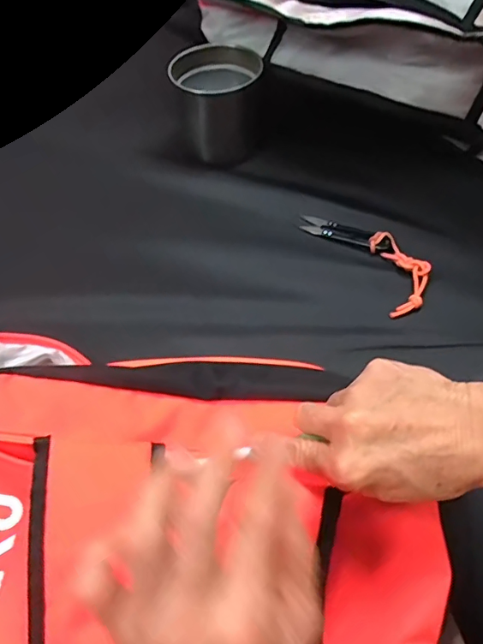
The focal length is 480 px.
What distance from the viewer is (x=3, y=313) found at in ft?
1.58

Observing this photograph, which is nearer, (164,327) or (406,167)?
(164,327)

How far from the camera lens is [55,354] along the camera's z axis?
1.304 feet

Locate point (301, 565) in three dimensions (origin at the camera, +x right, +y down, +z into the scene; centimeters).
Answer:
(2.8, 11.3, 22.5)

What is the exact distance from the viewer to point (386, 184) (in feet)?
1.77

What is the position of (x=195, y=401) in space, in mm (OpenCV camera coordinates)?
(-35, 60, 365)

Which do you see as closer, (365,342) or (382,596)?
(382,596)

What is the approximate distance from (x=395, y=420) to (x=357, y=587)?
0.12m

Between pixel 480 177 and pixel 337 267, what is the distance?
20.7cm

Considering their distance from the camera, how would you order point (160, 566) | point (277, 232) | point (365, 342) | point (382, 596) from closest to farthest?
point (160, 566)
point (382, 596)
point (365, 342)
point (277, 232)

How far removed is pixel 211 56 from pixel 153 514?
0.52 m

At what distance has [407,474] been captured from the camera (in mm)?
259

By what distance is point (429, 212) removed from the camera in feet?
1.69

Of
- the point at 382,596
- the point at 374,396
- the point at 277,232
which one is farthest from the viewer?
the point at 277,232

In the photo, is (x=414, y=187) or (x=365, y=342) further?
(x=414, y=187)

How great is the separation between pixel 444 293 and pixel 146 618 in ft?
1.22

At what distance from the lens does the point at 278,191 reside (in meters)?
0.54

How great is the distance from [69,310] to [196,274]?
0.13 m

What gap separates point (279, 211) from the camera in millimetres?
522

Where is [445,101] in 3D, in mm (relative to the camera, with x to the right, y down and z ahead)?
(190, -206, 451)

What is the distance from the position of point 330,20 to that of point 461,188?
0.22 metres

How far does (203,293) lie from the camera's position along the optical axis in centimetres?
47.6

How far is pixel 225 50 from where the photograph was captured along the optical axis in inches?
21.53
